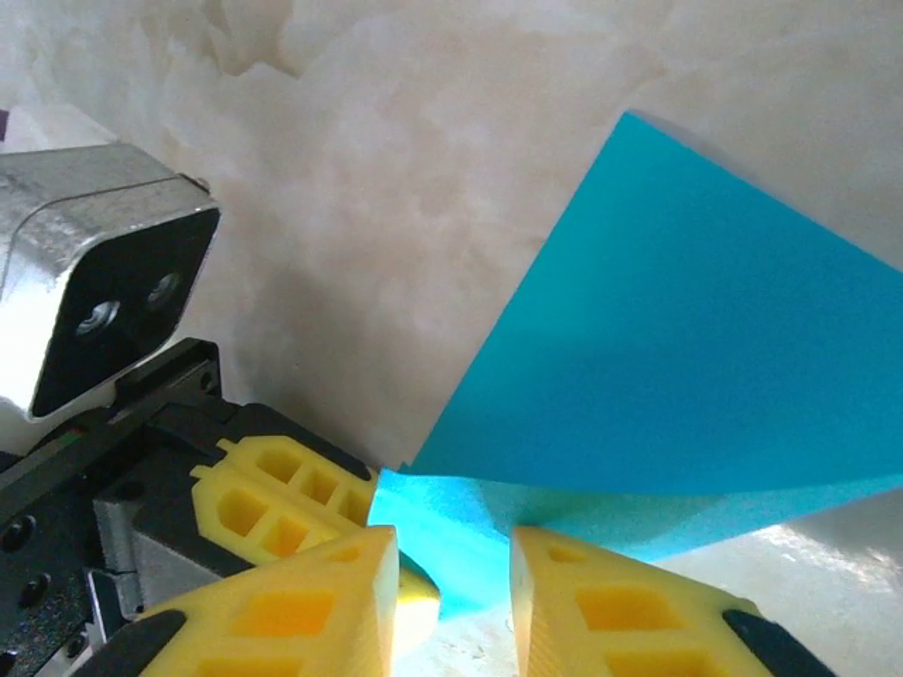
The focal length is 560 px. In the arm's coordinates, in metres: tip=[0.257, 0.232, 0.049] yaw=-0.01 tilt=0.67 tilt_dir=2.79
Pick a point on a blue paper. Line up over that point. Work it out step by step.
Blue paper: pixel (694, 342)
Going straight down, the gripper lands at: (486, 528)
Offset right in the image ~ 0.027 m
Offset up in the image ~ 0.034 m
Image right, in the arm's axes = (cos(yaw), sin(yaw)) = (cos(-0.01), sin(-0.01)) = (1.000, -0.010)
Image up, in the arm's axes = (-sin(yaw), cos(yaw)) = (0.010, 1.000)
Move = offset right * image right + offset up * image up = 0.027 * (1.000, -0.010) + 0.034 * (0.010, 1.000) = (0.027, 0.034) m
Goal = tip + move = (0.257, 0.232) + (0.027, 0.034) = (0.284, 0.266) m
Length of the move = sqrt(0.027**2 + 0.034**2) = 0.043 m
Lined up already (within 0.02 m)? 0.043 >= 0.02, so no
